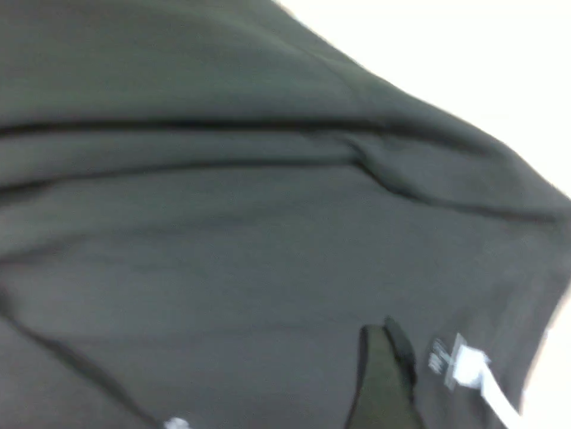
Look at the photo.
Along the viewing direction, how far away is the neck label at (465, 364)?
30.7 cm
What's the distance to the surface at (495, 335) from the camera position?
31.1 cm
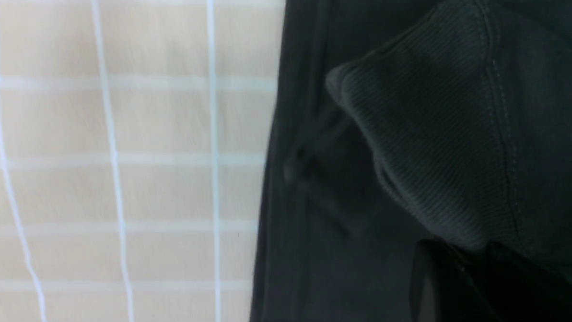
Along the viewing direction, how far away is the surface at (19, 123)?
20.2 cm
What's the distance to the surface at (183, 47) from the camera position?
19.3 cm
